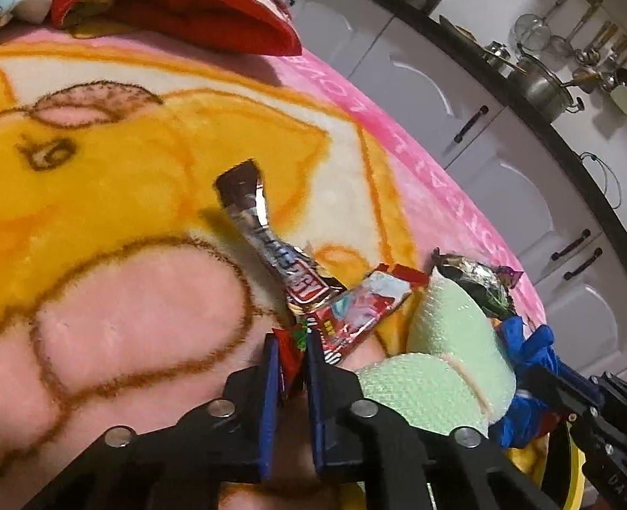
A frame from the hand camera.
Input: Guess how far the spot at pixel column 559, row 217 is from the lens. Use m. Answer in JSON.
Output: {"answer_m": 0.649}
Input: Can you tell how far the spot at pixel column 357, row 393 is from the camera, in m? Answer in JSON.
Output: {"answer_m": 0.088}
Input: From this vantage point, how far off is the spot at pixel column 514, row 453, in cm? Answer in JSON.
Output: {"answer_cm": 16.3}
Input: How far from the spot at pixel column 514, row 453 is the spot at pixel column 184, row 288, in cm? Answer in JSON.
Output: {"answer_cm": 22.5}
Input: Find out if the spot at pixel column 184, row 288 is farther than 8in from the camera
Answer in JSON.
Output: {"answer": false}
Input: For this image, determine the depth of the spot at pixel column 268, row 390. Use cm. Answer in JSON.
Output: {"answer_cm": 8.6}
